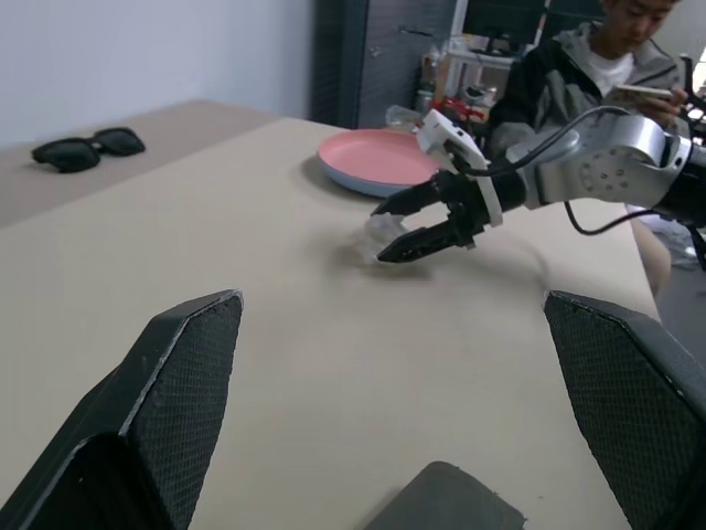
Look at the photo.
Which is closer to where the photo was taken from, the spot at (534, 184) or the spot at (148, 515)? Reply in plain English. Going with the spot at (148, 515).
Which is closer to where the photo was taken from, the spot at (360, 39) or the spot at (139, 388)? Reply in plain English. Going with the spot at (139, 388).
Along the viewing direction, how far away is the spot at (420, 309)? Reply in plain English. 14.3 inches or so.
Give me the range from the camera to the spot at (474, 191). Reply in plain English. 14.5 inches or so.
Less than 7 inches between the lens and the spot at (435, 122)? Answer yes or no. no
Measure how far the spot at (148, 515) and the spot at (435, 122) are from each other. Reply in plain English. Close to 13.3 inches.
